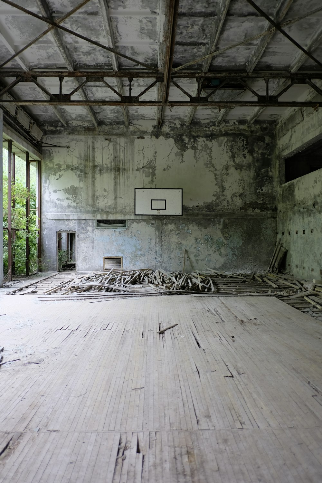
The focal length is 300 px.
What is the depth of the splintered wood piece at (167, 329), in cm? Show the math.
Edges: (157, 333), (177, 325)
Physical size ≈ 36.6 cm
Apparent size = √((177 - 157)² + (333 - 325)²) = 22 px
Depth = focal length · physical size / apparent size = 300 · 36.6 / 22 = 499.1 cm
